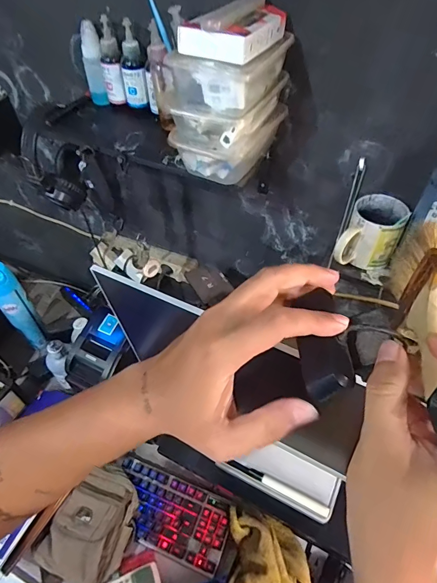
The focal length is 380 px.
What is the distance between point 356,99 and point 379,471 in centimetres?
49.9

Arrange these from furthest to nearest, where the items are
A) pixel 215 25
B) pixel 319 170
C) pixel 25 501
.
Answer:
pixel 319 170, pixel 215 25, pixel 25 501

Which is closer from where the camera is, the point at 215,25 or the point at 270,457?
the point at 215,25

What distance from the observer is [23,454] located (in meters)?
0.308

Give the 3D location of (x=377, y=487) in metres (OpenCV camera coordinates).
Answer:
(0.095, 0.116, 0.225)

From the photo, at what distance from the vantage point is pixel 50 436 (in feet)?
1.005

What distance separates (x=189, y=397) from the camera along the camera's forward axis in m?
0.256

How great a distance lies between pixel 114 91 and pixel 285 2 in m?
0.344

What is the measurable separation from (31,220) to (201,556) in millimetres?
1063

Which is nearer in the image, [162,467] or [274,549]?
[274,549]

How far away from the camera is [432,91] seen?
1.597 ft

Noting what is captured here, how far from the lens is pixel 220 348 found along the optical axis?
0.797 feet

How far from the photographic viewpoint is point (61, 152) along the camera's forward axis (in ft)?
2.634

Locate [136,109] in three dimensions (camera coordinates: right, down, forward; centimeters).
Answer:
(-14.5, -32.3, 67.2)

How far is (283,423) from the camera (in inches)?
9.55

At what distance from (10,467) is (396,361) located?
0.302 m

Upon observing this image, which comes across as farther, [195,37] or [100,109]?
[100,109]

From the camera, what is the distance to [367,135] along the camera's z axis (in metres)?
0.557

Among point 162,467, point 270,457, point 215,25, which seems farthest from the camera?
point 162,467

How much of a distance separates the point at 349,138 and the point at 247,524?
0.679 meters

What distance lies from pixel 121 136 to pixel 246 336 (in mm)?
516

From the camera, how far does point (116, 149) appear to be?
0.596 metres

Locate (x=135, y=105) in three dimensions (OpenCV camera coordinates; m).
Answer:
(-0.147, -0.326, 0.665)
